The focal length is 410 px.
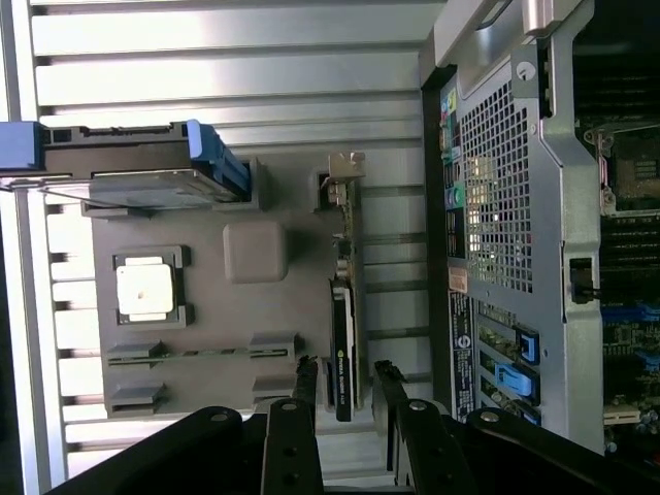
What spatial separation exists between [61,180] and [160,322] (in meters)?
0.160

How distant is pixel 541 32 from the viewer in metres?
0.179

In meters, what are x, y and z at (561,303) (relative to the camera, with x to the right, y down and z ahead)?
(0.101, 0.022, 0.175)

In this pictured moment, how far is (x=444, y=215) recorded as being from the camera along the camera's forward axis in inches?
12.64

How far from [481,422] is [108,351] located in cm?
29.5

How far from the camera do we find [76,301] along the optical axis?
1.096 ft

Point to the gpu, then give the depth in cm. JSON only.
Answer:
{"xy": [347, 308], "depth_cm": 25.8}

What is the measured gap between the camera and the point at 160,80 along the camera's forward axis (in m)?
0.331

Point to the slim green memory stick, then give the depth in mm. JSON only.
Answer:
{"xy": [186, 354], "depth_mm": 320}

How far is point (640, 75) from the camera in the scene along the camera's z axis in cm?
32.0

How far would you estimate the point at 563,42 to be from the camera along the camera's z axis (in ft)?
0.604

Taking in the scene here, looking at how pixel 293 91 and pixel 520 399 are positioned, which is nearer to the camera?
pixel 520 399

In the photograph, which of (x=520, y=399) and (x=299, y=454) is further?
(x=520, y=399)

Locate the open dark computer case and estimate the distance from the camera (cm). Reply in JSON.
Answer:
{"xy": [495, 206], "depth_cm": 23.8}

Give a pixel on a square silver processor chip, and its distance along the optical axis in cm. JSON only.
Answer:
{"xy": [144, 289], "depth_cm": 31.1}

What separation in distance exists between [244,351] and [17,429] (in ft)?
0.716

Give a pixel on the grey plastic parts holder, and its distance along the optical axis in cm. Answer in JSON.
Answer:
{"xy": [206, 308], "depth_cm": 33.0}

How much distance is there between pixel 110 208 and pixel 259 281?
16.3cm

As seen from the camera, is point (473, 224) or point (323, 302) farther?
point (323, 302)

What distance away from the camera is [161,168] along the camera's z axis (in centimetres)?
17.8

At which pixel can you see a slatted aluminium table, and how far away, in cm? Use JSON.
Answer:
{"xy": [227, 61], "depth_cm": 33.1}

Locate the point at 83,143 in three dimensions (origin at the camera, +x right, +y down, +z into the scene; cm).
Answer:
(-10.8, -4.8, 17.7)

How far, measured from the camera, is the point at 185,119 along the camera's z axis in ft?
1.089
